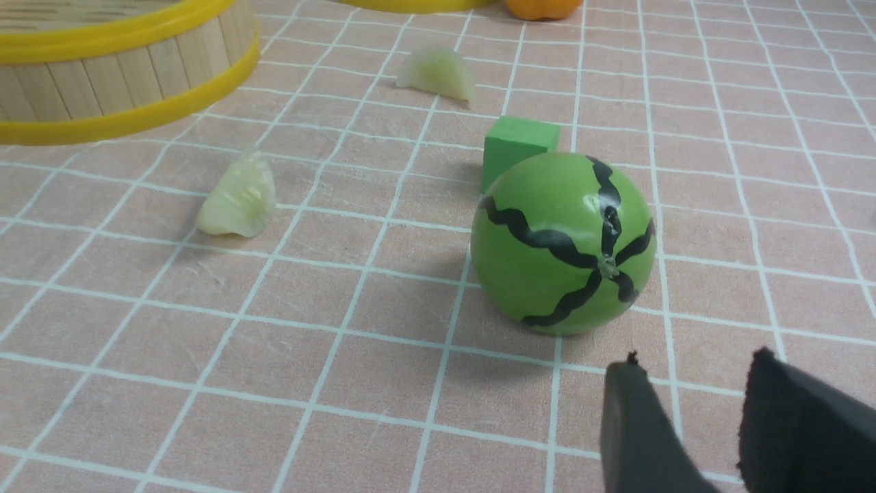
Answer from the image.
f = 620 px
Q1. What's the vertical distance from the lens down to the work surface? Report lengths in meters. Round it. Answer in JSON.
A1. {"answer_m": 0.22}

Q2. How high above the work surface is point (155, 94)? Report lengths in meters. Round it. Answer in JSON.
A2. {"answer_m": 0.02}

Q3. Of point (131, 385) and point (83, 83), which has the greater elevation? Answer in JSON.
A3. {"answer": "point (83, 83)"}

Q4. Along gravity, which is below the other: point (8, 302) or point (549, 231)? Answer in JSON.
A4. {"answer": "point (8, 302)"}

